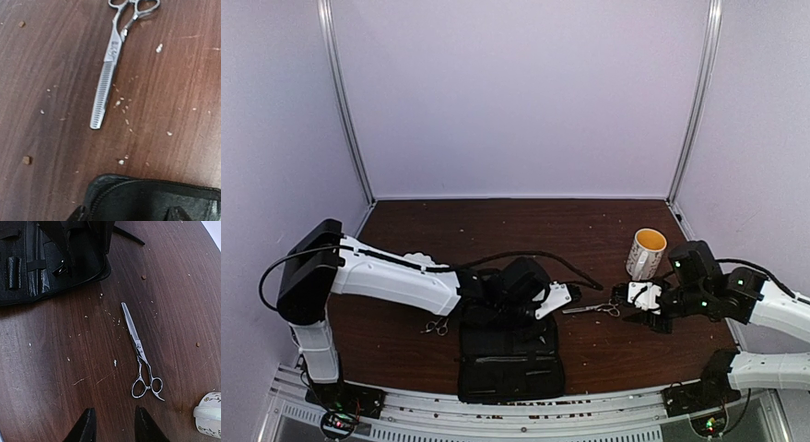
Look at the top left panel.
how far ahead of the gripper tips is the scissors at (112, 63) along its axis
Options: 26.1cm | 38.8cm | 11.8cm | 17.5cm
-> 11.8cm
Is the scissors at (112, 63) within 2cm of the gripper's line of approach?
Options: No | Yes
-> No
